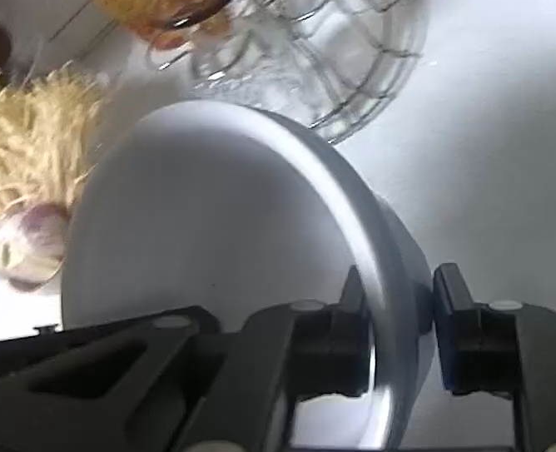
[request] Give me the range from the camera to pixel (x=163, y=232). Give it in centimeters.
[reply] Depth: 18.1 cm.
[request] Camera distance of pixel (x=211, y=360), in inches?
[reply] Maybe 3.7 in.
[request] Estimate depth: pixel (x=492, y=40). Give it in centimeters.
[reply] I'd estimate 34.5 cm.
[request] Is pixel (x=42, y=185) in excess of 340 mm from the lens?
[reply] Yes
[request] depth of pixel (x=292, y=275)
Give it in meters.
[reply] 0.183 m from the camera.
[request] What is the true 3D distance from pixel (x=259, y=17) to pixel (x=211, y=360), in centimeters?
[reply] I'd say 26.8 cm.
